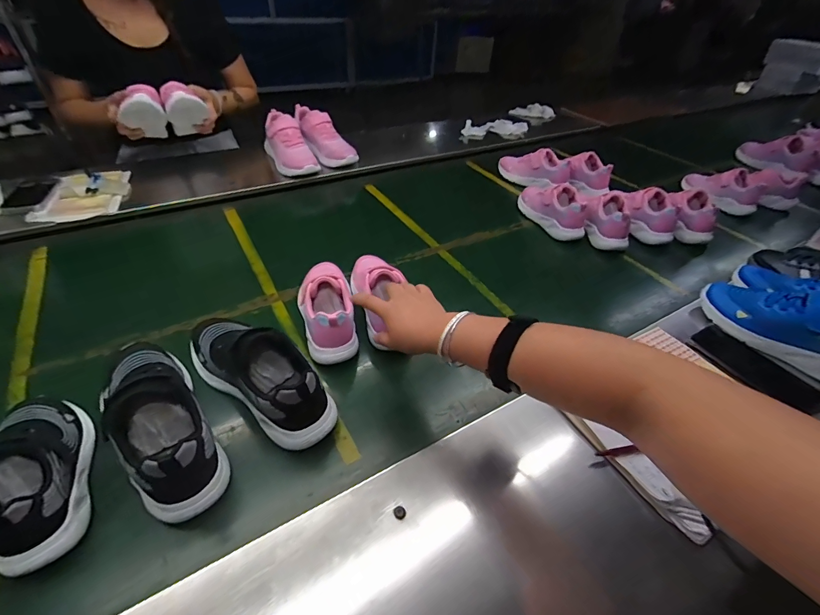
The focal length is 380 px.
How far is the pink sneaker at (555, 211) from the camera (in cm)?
90.3
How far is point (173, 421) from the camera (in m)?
0.40
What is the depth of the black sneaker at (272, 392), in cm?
49.1
